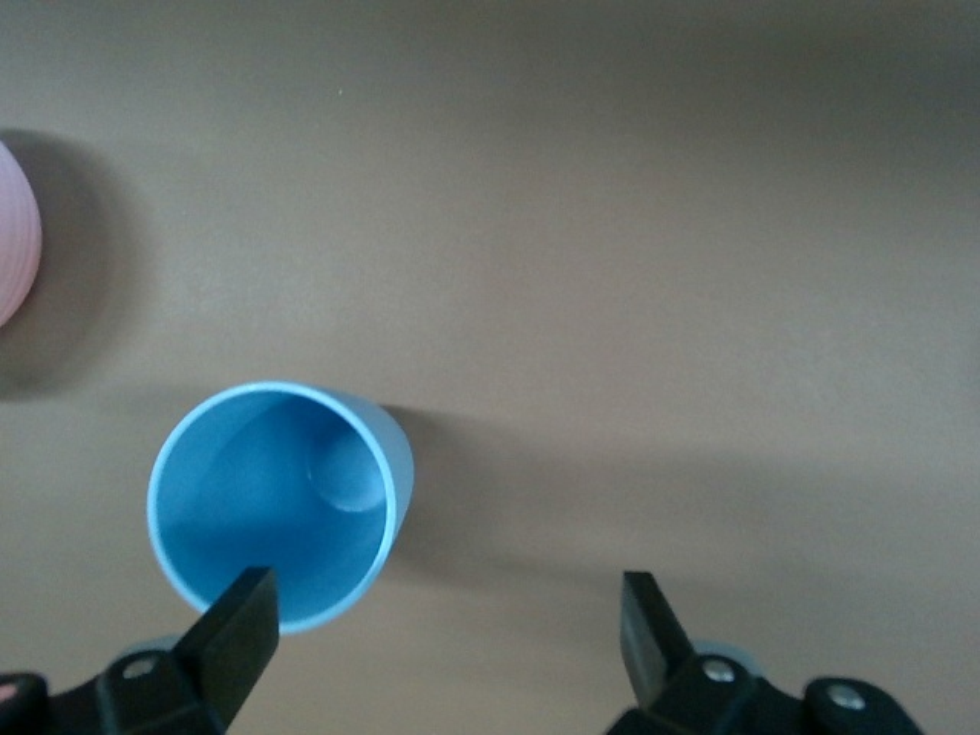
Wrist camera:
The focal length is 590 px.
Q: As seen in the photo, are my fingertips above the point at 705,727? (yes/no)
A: Yes.
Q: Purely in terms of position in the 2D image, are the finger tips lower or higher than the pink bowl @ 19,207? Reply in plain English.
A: The finger tips are lower in the 2D image.
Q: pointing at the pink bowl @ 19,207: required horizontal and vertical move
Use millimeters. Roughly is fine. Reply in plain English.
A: Just 195 mm to the left and 119 mm up.
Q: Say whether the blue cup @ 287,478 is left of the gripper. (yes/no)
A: yes
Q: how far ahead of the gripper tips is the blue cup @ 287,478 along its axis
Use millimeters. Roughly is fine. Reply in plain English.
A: 110 mm.
